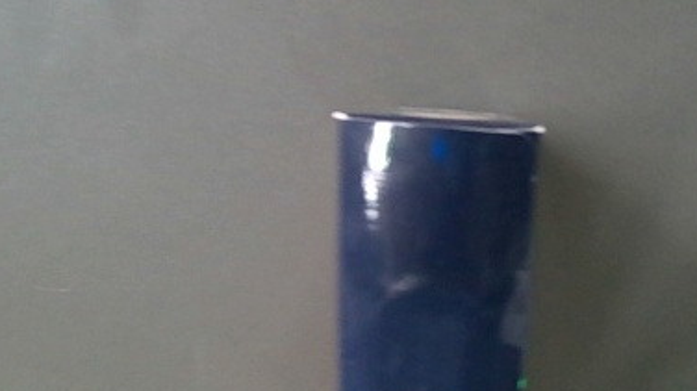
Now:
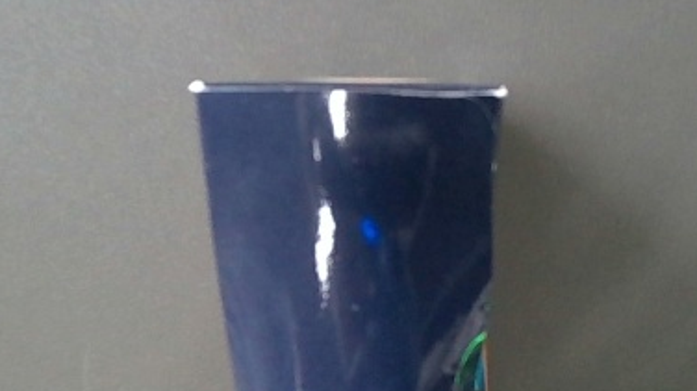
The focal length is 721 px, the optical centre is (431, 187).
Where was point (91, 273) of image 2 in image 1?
[200, 278]
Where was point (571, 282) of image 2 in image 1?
[593, 263]
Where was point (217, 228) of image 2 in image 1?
[331, 224]
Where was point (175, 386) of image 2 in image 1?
[271, 367]
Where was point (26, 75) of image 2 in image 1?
[142, 121]
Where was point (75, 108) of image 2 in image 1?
[181, 145]
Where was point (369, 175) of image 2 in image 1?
[434, 181]
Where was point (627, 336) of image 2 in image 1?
[643, 306]
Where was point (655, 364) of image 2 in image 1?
[668, 328]
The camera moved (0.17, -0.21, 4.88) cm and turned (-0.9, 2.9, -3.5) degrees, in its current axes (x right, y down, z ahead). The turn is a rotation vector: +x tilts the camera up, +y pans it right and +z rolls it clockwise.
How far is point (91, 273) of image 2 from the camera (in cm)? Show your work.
In image 1: (200, 278)
Lens distortion: small
Corrected for the turn = (200, 278) rotated by (0.9, -2.9, 3.5) degrees = (155, 252)
Shift in x = 155 - 91 = 64 px
Pixels from centre = 155 - 431 = -276 px
Depth = (focal length · move right - pixels from centre · move ahead) / shift = (721 · 0.17 - (-276) · 4.88) / 64 = (122.57 - (-1346.88)) / 64 = 1469.45 / 64 = 23.0 cm
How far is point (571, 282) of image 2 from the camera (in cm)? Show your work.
In image 1: (593, 263)
Lens distortion: small
Corrected for the turn = (593, 263) rotated by (0.9, -2.9, 3.5) degrees = (550, 259)
Shift in y = 259 - 282 = -23 px
Pixels from centre = 259 - 187 = 72 px
Depth = (focal length · move down - pixels from centre · move ahead) / shift = (721 · (-0.21) - 72 · 4.88) / (-23) = (-151.41 - 351.36) / (-23) = -502.77 / (-23) = 21.9 cm
